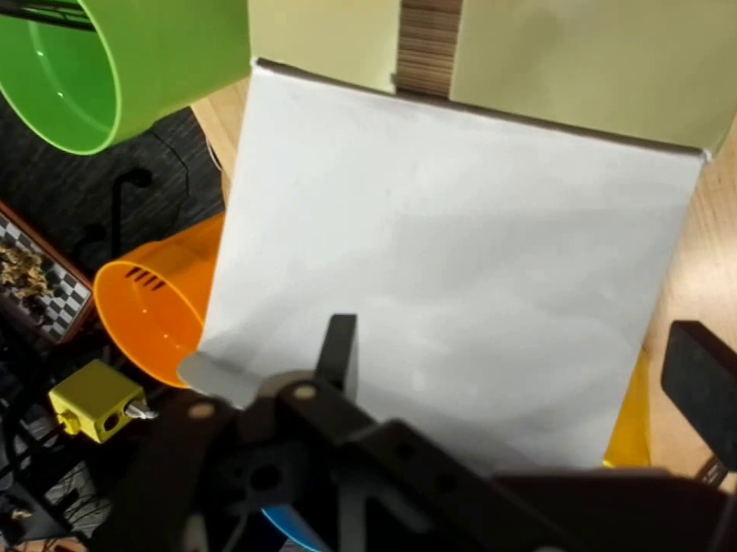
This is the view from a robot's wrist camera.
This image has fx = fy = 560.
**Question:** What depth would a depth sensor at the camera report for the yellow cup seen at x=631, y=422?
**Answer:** 11.4 inches

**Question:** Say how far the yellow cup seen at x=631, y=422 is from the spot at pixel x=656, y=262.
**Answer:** 6.1 inches

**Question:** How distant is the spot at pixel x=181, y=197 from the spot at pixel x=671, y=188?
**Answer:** 74.8 inches

